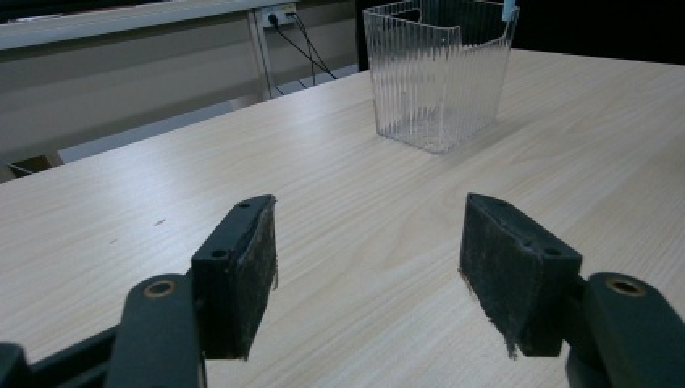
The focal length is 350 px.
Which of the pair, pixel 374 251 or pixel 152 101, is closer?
pixel 374 251

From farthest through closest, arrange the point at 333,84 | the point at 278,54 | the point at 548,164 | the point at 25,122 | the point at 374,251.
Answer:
the point at 278,54 > the point at 25,122 > the point at 333,84 > the point at 548,164 > the point at 374,251

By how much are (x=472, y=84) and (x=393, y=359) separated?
0.236m

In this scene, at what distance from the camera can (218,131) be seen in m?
0.410

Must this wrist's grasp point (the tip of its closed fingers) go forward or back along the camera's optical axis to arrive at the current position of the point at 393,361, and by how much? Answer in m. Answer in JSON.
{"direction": "forward", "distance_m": 0.044}

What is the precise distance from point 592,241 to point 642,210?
52 mm

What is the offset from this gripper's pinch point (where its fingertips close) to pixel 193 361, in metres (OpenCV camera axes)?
(-0.031, 0.016, -0.064)

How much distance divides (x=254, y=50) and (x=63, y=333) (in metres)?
1.422

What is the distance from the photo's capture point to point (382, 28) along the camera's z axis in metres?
0.288

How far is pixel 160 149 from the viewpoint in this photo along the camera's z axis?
0.381 metres

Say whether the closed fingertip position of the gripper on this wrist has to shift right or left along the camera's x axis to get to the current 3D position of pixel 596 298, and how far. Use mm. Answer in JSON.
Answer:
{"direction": "right", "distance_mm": 34}

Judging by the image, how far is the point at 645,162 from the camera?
0.273 metres

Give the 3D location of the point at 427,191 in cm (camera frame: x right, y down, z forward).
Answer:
(6.5, -0.2, 26.7)

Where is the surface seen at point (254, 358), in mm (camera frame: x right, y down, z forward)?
(-42, 77, 165)

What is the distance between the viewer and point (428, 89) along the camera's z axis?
0.283m

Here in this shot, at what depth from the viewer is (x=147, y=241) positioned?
24.6 centimetres

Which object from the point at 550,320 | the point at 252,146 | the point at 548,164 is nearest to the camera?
the point at 550,320

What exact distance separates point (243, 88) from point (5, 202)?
1.246m

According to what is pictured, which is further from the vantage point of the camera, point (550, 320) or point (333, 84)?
point (333, 84)

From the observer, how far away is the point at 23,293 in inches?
8.43

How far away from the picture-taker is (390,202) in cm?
26.0

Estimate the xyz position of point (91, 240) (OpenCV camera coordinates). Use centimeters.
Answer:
(-18.3, 3.3, 25.4)

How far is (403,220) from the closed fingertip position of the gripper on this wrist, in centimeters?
13.1

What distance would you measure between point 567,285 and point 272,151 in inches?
12.32

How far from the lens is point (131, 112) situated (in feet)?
4.100

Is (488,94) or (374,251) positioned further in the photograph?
(488,94)

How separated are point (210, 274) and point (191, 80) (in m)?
1.444
